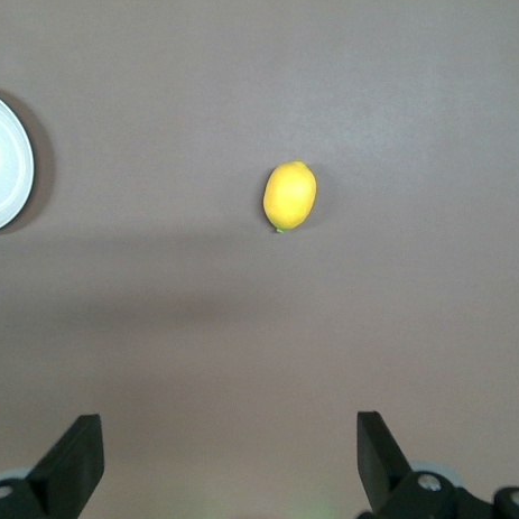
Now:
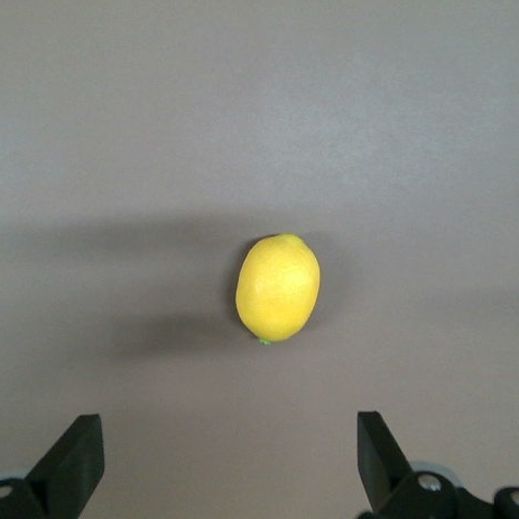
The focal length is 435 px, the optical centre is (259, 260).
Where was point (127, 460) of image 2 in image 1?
[184, 316]
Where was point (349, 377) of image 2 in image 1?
[333, 263]
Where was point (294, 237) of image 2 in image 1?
[301, 162]
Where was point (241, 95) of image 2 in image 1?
[271, 74]
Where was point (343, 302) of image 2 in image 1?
[331, 211]
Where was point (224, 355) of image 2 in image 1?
[252, 245]
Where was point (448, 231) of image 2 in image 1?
[401, 167]
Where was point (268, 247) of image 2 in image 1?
[285, 167]
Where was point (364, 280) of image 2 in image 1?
[345, 198]
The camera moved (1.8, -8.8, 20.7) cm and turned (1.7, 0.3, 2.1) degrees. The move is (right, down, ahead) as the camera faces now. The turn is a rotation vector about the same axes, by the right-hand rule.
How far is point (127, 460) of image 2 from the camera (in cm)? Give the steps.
Match in image 1: (184, 316)
Lens distortion: small
With the camera's turn undone = (184, 316) rotated by (-1.7, -0.3, -2.1) degrees = (184, 332)
Disparity in y = 332 - 460 = -128 px
Pixels from centre = 332 - 260 = 72 px
Depth = (focal length · move down - pixels from centre · move ahead) / disparity = (435 · (-8.8) - 72 · 20.7) / (-128) = (-3828 - 1490.4) / (-128) = -5318.4 / (-128) = 41.5 cm
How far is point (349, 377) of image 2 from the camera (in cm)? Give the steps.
Match in image 1: (333, 263)
Lens distortion: small
With the camera's turn undone = (333, 263) rotated by (-1.7, -0.3, -2.1) degrees = (331, 273)
Disparity in y = 273 - 377 = -104 px
Pixels from centre = 273 - 260 = 13 px
Depth = (focal length · move down - pixels from centre · move ahead) / disparity = (435 · (-8.8) - 13 · 20.7) / (-104) = (-3828 - 269.1) / (-104) = -4097.1 / (-104) = 39.4 cm
